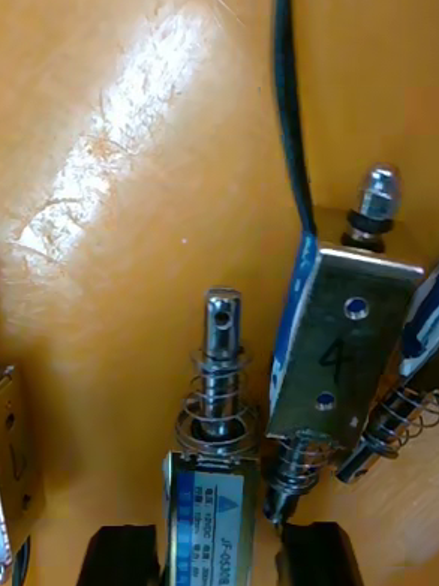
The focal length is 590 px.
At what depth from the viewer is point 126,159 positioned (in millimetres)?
84

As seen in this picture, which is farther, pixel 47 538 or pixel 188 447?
pixel 47 538

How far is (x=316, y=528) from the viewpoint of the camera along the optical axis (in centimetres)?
9.4

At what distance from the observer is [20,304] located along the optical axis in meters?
0.095

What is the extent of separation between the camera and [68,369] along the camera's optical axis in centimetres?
9.9

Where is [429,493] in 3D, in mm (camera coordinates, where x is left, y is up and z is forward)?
(-36, -34, 102)

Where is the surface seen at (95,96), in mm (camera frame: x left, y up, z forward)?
(17, 28, 81)

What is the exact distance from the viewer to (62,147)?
0.278ft

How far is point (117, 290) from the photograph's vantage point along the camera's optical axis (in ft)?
0.304

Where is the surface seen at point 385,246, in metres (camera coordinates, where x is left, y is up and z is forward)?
(-0.022, 0.006, 0.076)

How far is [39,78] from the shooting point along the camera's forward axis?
0.081 metres

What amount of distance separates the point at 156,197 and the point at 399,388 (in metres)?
0.044

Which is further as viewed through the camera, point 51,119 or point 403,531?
point 403,531

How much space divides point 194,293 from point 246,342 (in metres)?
0.012

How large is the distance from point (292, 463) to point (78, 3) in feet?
0.238

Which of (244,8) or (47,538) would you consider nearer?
(244,8)

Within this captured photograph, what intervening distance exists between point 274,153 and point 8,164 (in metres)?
0.039

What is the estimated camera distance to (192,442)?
91mm

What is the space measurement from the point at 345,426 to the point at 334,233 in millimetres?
27

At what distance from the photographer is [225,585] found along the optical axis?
0.325ft

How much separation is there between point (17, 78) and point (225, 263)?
40 millimetres
